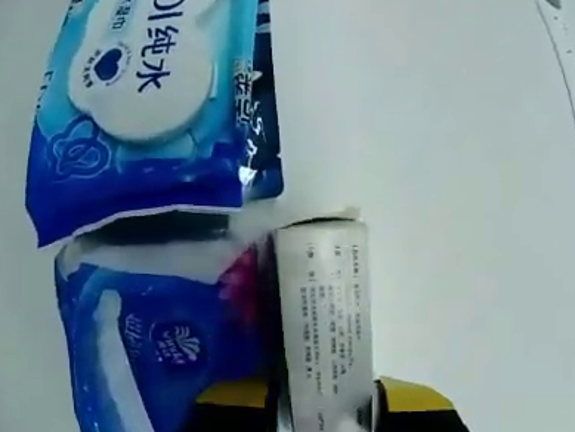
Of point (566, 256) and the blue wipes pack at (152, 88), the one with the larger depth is point (566, 256).
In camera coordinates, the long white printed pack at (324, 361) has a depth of 0.09 m.
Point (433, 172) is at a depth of 0.16 m.
